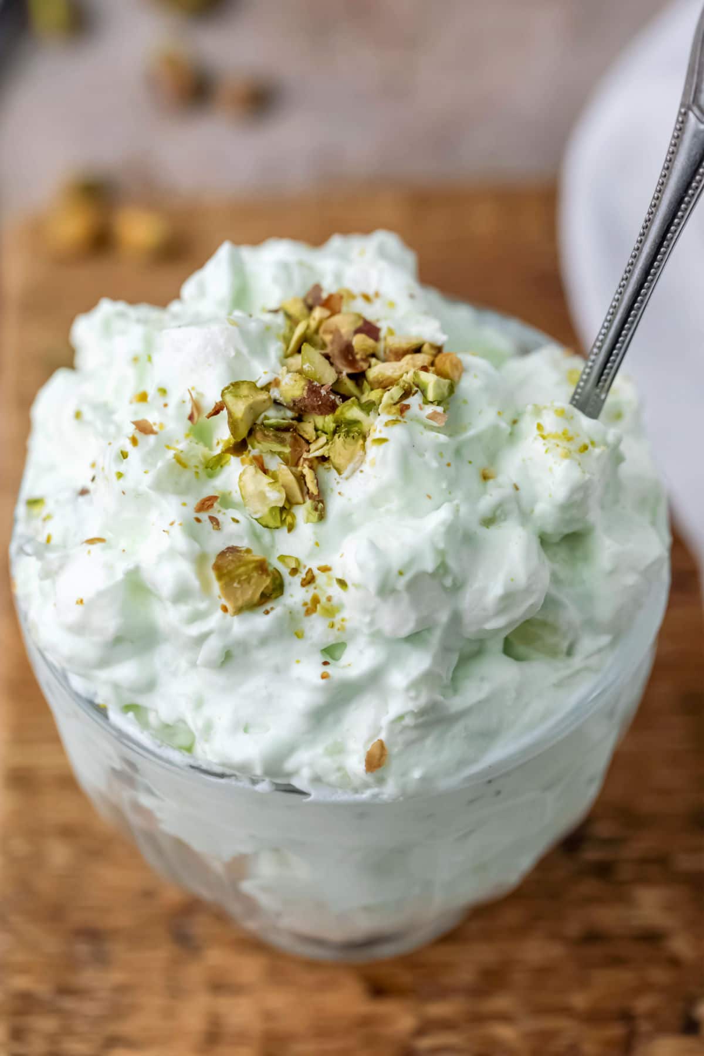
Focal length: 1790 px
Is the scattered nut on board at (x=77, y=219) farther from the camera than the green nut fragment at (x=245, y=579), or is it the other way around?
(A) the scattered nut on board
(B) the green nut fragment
(A)
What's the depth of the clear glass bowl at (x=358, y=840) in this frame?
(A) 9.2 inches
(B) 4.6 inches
(A)
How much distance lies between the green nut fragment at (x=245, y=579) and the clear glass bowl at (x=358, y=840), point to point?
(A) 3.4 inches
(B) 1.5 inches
(B)
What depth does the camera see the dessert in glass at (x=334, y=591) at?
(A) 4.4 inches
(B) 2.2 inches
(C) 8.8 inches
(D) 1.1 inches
(C)
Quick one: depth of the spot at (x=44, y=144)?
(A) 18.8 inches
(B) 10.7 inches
(A)
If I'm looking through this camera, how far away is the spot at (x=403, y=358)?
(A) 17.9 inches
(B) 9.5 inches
(B)
